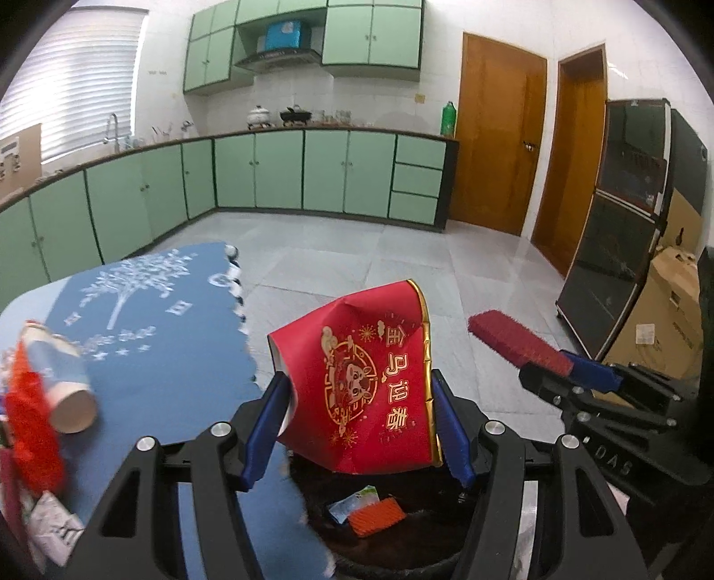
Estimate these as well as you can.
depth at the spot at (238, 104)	2120 mm
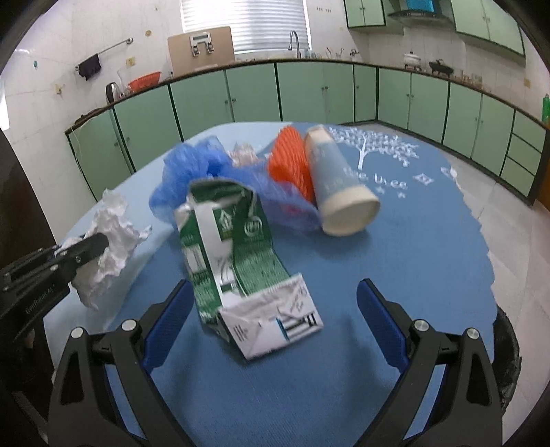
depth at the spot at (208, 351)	116 mm
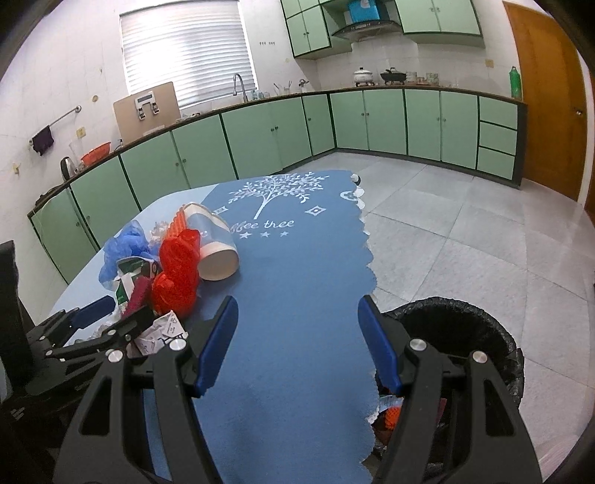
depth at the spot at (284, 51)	2117 mm
